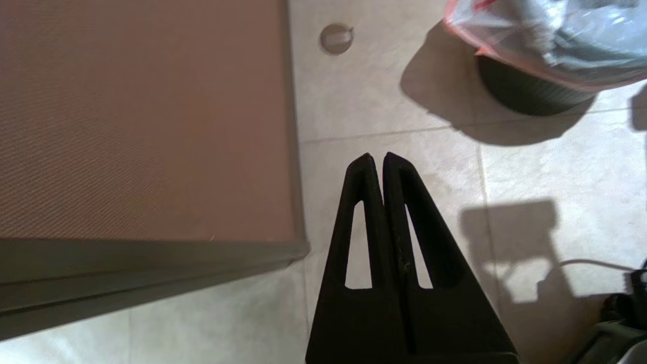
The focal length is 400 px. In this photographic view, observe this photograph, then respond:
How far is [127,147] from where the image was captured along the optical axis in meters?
0.218

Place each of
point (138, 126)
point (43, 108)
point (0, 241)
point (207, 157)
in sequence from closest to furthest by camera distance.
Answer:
point (0, 241) → point (43, 108) → point (138, 126) → point (207, 157)

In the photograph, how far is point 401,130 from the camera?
68.2 cm

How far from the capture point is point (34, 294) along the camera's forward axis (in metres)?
0.156

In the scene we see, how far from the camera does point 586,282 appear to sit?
606mm

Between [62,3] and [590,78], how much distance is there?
1.474 ft

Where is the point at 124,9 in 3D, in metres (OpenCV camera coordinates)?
(-0.109, -0.094, 0.226)

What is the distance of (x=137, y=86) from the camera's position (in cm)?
23.2

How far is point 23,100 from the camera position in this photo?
15.7cm

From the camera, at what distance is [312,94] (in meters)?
0.714

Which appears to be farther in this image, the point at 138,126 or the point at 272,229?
the point at 272,229

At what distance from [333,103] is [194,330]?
0.449m

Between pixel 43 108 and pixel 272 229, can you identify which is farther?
pixel 272 229

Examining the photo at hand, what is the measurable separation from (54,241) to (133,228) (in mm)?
56

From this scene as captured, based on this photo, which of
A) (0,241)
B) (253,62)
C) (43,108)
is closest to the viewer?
(0,241)

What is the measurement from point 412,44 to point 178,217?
579 millimetres

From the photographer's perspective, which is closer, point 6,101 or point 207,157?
point 6,101

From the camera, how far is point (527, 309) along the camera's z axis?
0.614 meters

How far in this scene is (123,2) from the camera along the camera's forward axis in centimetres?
22.7

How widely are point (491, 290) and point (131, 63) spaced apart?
59.5 centimetres

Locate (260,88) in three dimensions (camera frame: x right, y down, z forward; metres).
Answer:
(-0.077, -0.114, 0.500)

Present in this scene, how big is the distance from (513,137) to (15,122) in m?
0.664

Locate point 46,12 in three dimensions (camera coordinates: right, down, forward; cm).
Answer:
(-11.3, -6.9, 17.0)
